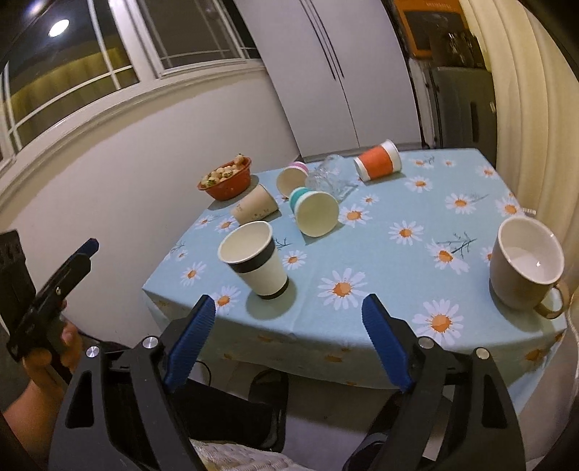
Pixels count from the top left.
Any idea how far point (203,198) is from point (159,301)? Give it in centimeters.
65.4

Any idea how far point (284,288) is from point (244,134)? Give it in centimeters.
119.1

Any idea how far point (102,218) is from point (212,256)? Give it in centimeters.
49.7

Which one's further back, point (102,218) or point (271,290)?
point (102,218)

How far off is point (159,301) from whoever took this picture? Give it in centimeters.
43.6

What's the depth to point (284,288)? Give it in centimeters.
31.0

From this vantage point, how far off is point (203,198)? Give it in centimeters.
98.6

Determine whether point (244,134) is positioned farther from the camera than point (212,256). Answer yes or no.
Yes.

